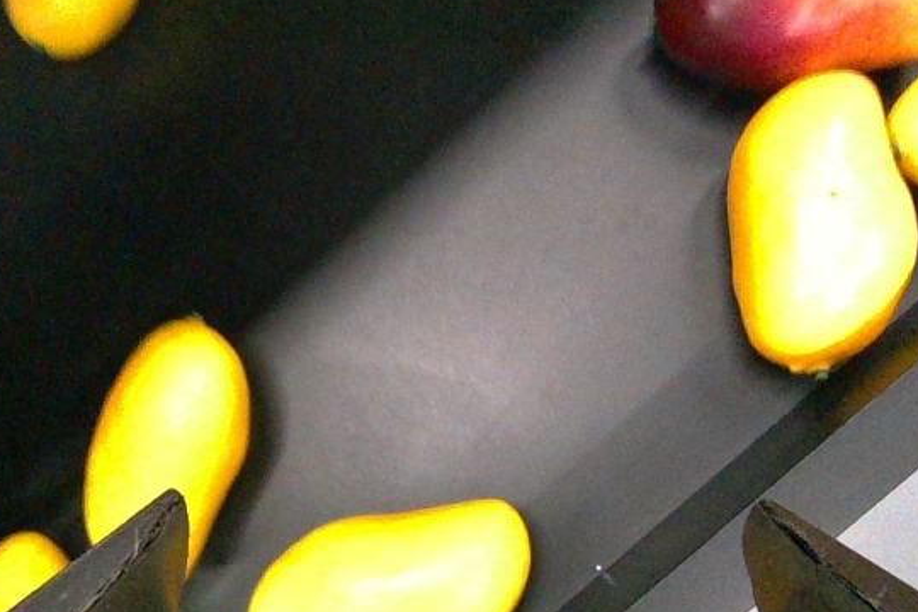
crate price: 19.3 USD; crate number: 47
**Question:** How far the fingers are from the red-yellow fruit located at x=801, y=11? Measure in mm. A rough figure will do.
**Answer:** 220

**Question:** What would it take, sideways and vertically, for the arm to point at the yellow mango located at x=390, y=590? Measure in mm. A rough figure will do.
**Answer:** left by 15 and down by 109

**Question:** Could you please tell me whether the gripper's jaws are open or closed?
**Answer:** The gripper's jaws are open, with a wide gap between them.

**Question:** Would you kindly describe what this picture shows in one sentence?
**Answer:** Several smooth yellow fruits that look like mangoes, along with a reddish one, lie spread out on a dark surface, with the tips of a gripper visible at the bottom.

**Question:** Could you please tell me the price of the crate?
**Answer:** 19.3 USD

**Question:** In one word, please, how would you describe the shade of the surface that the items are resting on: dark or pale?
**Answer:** Dark

